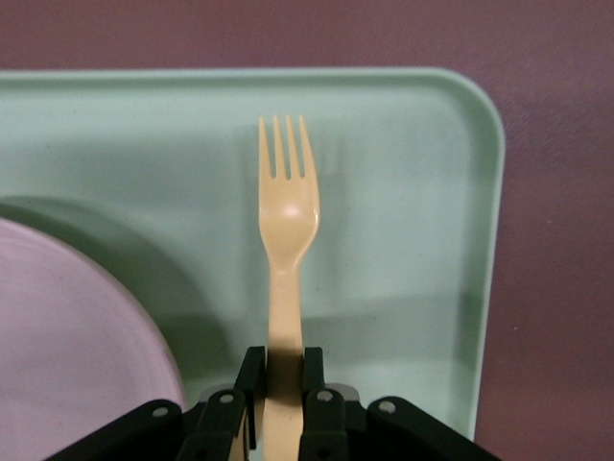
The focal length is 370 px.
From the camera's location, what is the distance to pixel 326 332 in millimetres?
182

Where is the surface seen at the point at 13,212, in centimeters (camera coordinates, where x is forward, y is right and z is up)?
(16.9, -13.6, 0.9)

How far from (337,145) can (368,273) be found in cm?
6.1

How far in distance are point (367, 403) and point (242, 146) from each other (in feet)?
0.466

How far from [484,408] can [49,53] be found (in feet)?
0.886

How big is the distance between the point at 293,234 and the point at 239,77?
6.9 centimetres

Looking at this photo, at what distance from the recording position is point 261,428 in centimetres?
14.3

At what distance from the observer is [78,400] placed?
0.188 metres

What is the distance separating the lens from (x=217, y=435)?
9.3cm

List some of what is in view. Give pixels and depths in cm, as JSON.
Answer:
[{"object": "fork", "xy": [284, 222], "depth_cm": 15.1}]

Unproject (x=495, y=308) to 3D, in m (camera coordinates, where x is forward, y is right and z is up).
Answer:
(0.184, 0.093, -0.038)

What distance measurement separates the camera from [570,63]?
15.9 centimetres

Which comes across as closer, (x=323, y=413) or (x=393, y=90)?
(x=323, y=413)

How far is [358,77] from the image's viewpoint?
155mm

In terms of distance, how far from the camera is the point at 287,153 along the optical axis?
161 millimetres

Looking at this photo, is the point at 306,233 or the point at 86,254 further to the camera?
the point at 86,254

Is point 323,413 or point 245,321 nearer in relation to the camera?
point 323,413

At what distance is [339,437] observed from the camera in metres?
0.091
